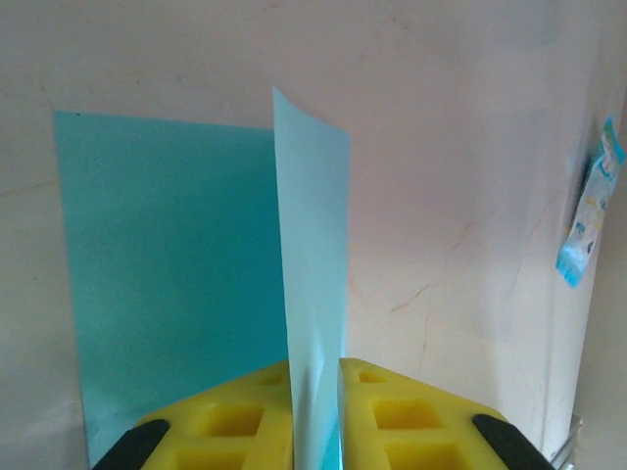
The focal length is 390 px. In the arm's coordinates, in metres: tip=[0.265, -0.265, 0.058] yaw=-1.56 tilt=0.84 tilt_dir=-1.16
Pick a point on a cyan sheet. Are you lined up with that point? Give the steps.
Cyan sheet: at (167, 275)
Spot straight below the gripper: (224, 330)
Offset right in the picture ≈ -0.018 m
Offset up in the picture ≈ 0.022 m
Picture right, in the arm's axes = (cos(yaw), sin(yaw)) = (cos(-1.56), sin(-1.56)) = (0.011, -1.000)
Picture up, in the arm's axes = (-sin(yaw), cos(yaw)) = (1.000, 0.011)
Move = offset right · picture right + offset up · picture up = -0.018 · (0.011, -1.000) + 0.022 · (1.000, 0.011) = (0.022, 0.018) m
Target = tip + move = (0.265, -0.265) + (0.022, 0.018) = (0.287, -0.247) m
Distance to move = √(0.022² + 0.018²) = 0.028 m
Lined up (within 0.02 m)? 0.028 ≥ 0.02, so no
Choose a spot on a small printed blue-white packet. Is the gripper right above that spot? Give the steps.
Small printed blue-white packet: at (591, 220)
Spot straight below the gripper: (224, 330)
Offset right in the picture ≈ 0.432 m
Offset up in the picture ≈ -0.005 m, after correcting for the viewing angle (in raw pixels, the point is above the landing spot)
Picture right, in the arm's axes = (cos(yaw), sin(yaw)) = (cos(-1.56), sin(-1.56)) = (0.011, -1.000)
Picture up, in the arm's axes = (-sin(yaw), cos(yaw)) = (1.000, 0.011)
Move = offset right · picture right + offset up · picture up = 0.432 · (0.011, -1.000) + (-0.005) · (1.000, 0.011) = (0.000, -0.432) m
Target = tip + move = (0.265, -0.265) + (0.000, -0.432) = (0.265, -0.697) m
Distance to move = √(0.000² + (-0.432)²) = 0.432 m
Lined up (within 0.02 m)? 0.432 ≥ 0.02, so no
